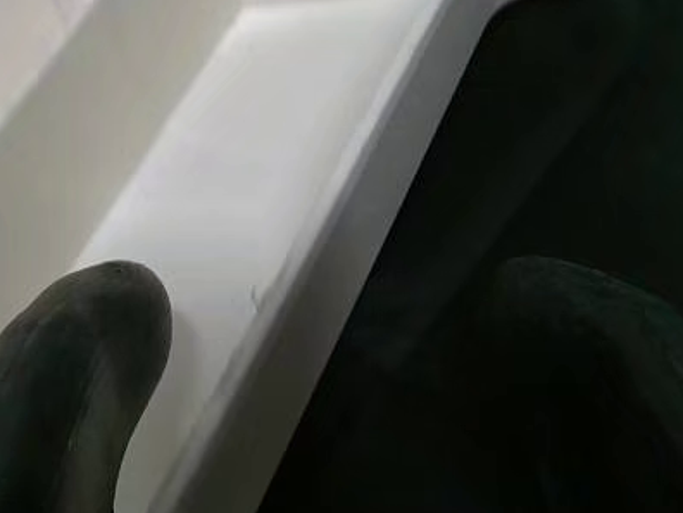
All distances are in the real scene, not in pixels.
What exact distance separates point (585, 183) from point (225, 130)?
0.072 metres

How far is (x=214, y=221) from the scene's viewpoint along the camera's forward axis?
133 millimetres

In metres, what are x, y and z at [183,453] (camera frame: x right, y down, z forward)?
(-0.018, 0.023, 0.080)

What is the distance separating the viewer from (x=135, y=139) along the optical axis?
144 mm

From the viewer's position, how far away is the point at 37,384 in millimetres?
62

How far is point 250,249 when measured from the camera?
0.126 metres

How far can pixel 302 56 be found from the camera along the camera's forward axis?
158 millimetres

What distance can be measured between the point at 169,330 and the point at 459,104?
0.288 feet

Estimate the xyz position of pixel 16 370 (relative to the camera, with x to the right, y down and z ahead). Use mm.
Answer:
(-31, 11, 63)

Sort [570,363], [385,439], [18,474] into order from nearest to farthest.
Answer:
[18,474] → [570,363] → [385,439]

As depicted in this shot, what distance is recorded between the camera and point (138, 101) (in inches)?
5.66

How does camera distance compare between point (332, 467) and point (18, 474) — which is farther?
point (332, 467)

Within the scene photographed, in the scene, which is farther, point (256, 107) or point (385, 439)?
point (256, 107)

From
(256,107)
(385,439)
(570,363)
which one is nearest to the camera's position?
(570,363)

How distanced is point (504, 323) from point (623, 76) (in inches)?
3.28

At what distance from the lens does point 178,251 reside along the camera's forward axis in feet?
0.427

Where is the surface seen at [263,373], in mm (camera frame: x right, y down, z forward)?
(-10, 14, 86)

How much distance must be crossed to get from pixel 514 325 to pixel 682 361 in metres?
0.020

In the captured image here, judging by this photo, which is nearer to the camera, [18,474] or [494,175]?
[18,474]

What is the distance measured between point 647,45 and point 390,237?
71 millimetres

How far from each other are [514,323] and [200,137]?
0.086m

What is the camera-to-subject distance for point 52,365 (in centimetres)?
6.6

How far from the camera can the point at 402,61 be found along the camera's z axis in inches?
4.16
